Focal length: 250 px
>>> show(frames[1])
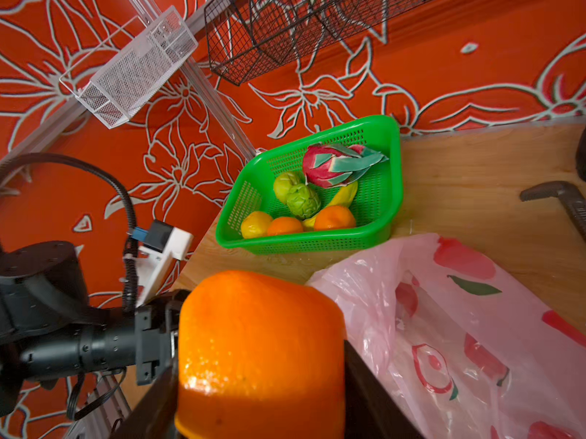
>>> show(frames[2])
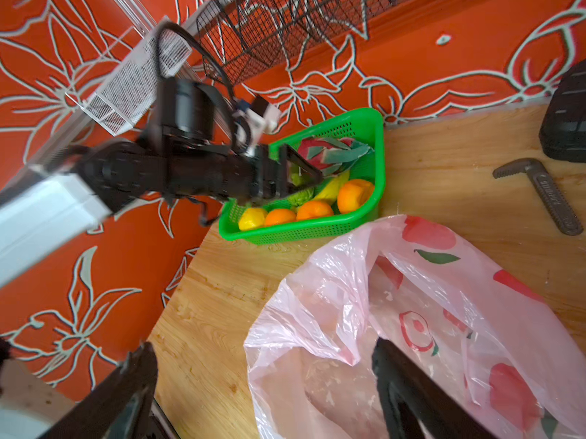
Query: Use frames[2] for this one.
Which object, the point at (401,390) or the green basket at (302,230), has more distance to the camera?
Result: the green basket at (302,230)
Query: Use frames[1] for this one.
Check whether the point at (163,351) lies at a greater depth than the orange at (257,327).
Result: yes
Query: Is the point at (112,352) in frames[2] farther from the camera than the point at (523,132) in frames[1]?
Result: yes
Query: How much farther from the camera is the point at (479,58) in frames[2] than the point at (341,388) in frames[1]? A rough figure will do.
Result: 15 in
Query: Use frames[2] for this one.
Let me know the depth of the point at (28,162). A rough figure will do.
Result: 18 in
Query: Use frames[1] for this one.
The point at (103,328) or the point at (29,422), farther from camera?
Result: the point at (29,422)
